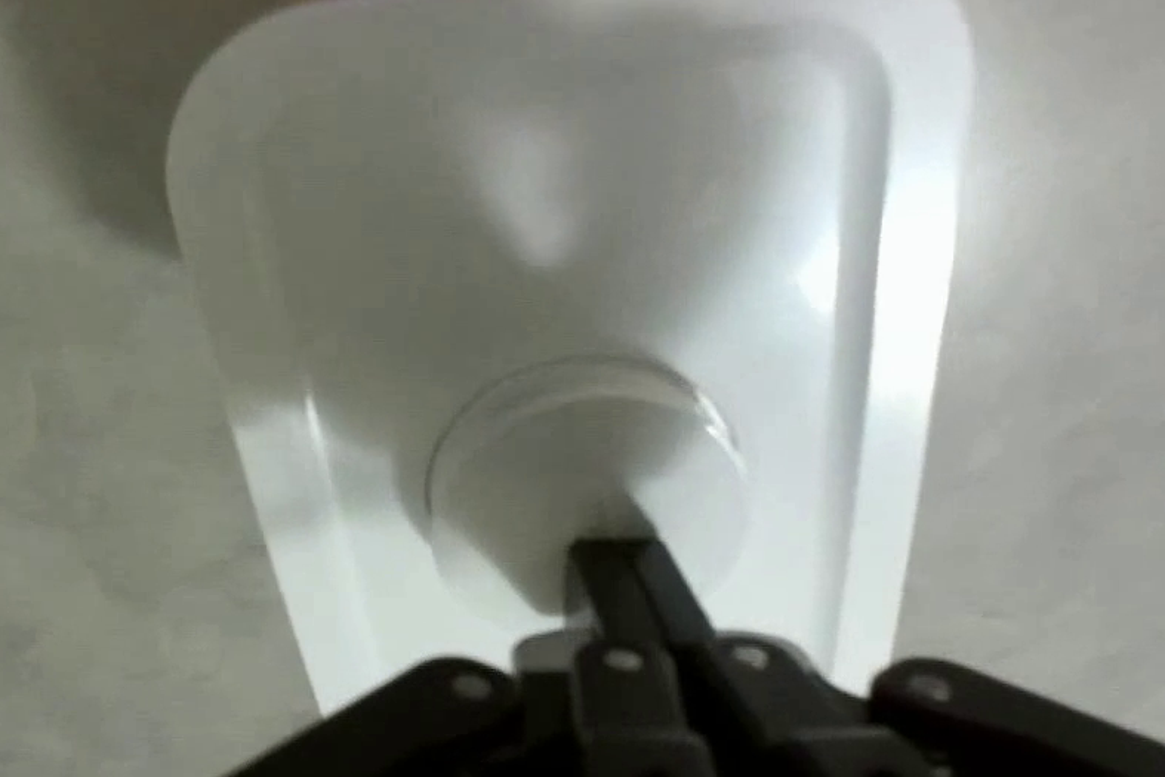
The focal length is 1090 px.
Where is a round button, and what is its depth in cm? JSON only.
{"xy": [586, 453], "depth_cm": 16.1}
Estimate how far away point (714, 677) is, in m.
0.12
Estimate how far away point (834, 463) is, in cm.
16.9
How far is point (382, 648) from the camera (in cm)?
19.7
